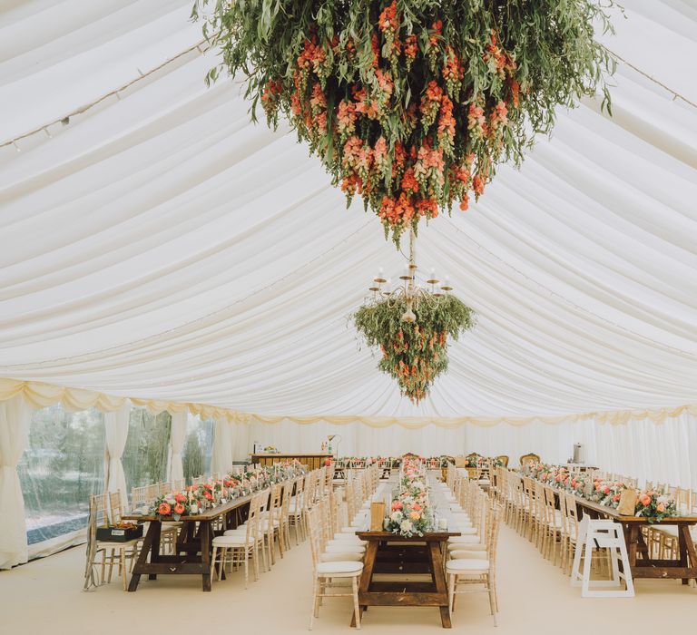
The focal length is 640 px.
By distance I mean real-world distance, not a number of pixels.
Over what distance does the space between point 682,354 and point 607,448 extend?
12189 mm

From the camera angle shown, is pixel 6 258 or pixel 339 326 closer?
pixel 6 258

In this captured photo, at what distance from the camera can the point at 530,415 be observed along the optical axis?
20891 mm

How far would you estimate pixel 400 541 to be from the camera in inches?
251

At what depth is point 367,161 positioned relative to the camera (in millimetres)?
2326

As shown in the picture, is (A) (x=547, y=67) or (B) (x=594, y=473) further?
(B) (x=594, y=473)

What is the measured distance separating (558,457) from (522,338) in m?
14.4

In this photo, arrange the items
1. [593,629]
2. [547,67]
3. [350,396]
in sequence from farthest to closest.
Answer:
[350,396], [593,629], [547,67]

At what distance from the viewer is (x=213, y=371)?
9750 millimetres

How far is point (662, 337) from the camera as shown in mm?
7043

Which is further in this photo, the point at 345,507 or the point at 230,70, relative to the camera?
the point at 345,507

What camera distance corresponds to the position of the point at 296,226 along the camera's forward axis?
223 inches

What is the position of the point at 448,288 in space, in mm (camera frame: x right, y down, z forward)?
(1204, -354, 7703)

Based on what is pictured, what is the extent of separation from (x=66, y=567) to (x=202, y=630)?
404 cm

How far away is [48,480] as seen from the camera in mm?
10445

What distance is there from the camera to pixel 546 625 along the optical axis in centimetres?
602

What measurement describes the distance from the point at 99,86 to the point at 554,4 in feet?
6.60

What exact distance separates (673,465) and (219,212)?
40.6 ft

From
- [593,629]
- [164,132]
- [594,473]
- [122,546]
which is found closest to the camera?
[164,132]

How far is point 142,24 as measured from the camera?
2.78 metres

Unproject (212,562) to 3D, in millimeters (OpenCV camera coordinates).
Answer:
(-1596, 2887, 7547)

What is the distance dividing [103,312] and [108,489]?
6994 mm

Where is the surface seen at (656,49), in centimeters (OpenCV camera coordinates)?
(144, -126, 301)
